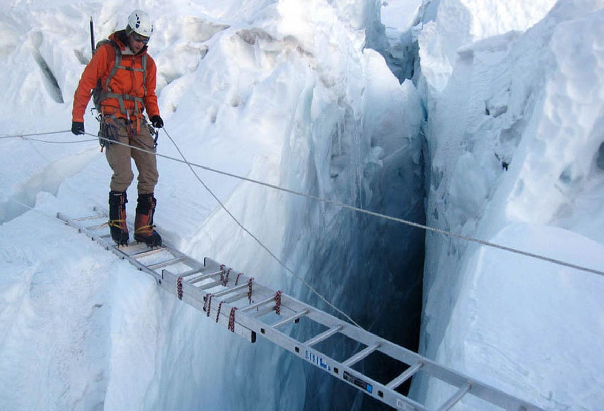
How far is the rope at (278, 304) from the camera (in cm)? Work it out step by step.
Opposite edges: (278, 290), (277, 314)
Real span ≈ 10.3 cm
Apparent span = √((278 - 277)² + (314 - 290)²) = 24 px
Focal length ≈ 490 px
Depth = focal length × real span / apparent span = 490 × 10.3 / 24 = 210.3 cm
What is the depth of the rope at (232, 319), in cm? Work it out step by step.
Opposite edges: (233, 307), (231, 331)
Real span ≈ 9.6 cm
Apparent span = √((233 - 231)² + (331 - 307)²) = 24 px
Depth = focal length × real span / apparent span = 490 × 9.6 / 24 = 196.0 cm
